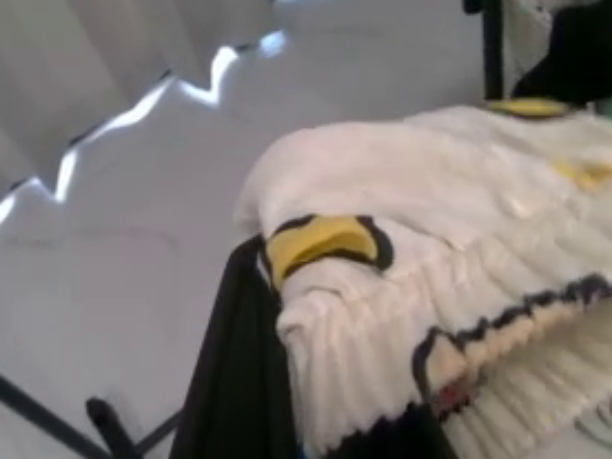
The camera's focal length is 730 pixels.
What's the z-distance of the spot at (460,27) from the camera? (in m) About 1.544m.
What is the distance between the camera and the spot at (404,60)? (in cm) Around 152.2cm.
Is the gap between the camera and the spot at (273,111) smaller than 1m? No
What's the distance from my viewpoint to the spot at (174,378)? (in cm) It's roughly 119.2cm from the lens.
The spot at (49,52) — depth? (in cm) About 139.2cm.
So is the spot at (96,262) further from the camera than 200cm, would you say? No
